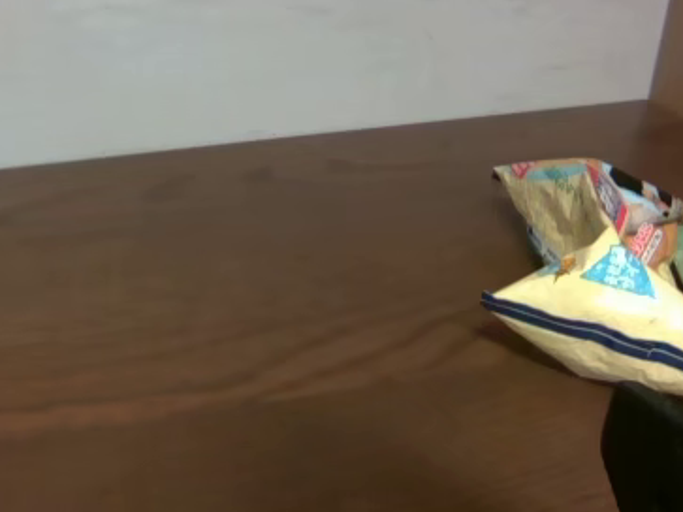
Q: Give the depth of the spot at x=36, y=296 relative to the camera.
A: 0.387 m
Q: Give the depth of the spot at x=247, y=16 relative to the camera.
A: 0.525 m
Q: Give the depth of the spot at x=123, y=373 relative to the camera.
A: 0.333 m
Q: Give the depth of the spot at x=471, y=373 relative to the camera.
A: 0.341 m
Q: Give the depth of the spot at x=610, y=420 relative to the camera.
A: 0.099 m
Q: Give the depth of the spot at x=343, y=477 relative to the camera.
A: 0.285 m
